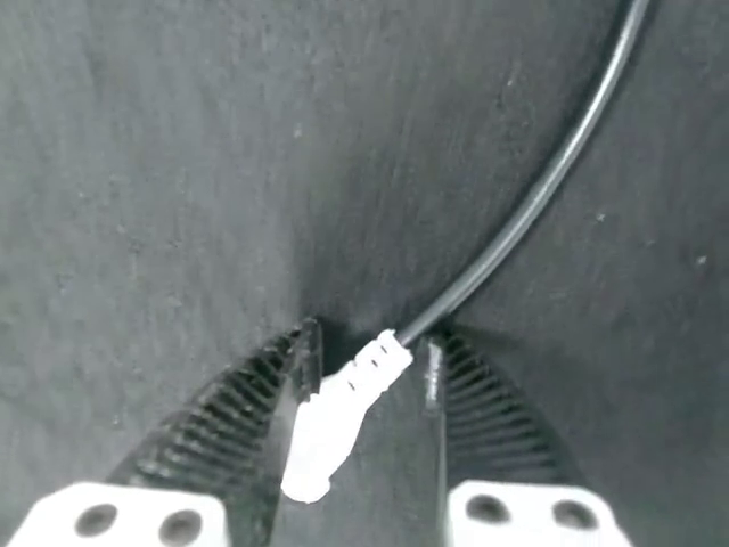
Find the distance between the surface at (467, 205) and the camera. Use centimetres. 10.5cm
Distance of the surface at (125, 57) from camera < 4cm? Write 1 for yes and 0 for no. 0
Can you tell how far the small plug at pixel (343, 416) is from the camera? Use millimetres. 121mm
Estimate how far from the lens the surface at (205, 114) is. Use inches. 3.9in
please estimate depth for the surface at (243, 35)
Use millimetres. 94mm
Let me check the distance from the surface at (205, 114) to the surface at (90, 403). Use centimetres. 7.6cm
